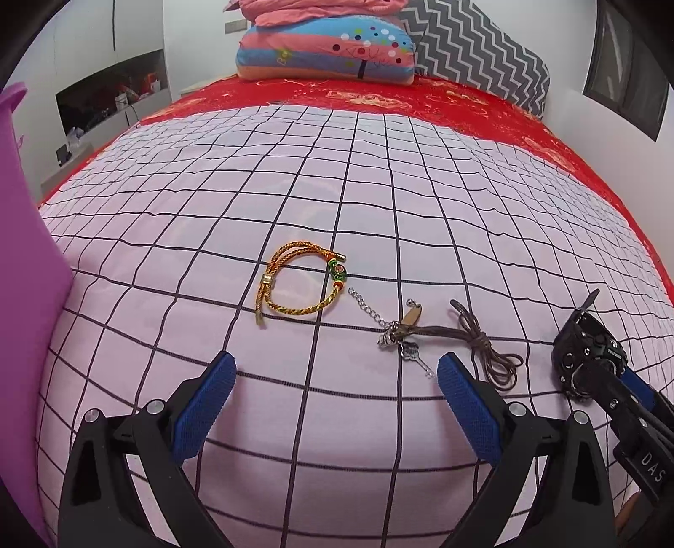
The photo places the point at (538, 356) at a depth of 14 centimeters.
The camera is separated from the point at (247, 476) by 9 centimeters.
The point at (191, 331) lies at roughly 13 centimeters from the camera.
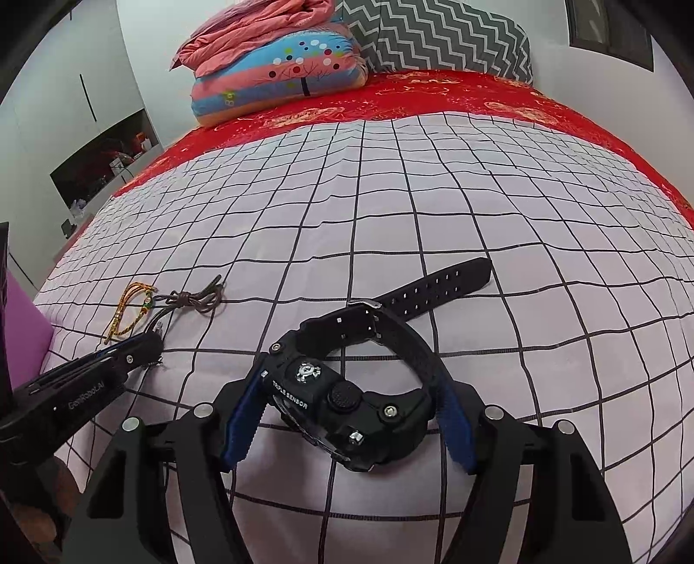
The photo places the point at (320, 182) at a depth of 26 centimeters.
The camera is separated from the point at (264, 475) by 10 centimeters.
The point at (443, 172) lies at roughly 24 centimeters from the camera.
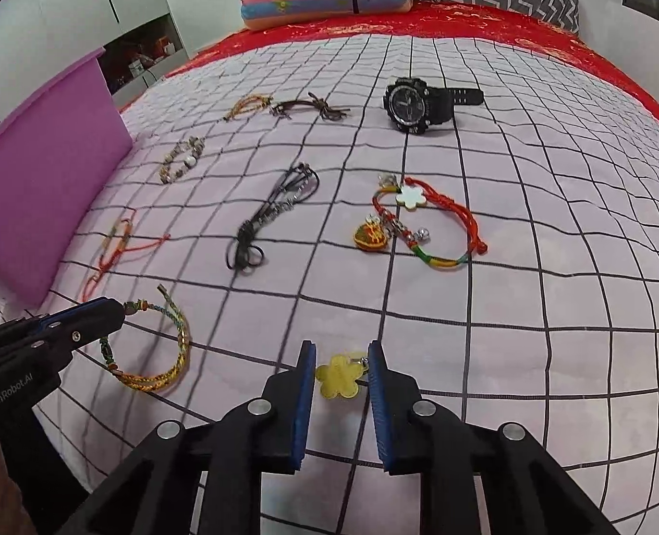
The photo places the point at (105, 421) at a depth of 14 centimeters.
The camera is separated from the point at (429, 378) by 13 centimeters.
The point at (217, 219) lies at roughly 22 centimeters from the camera.
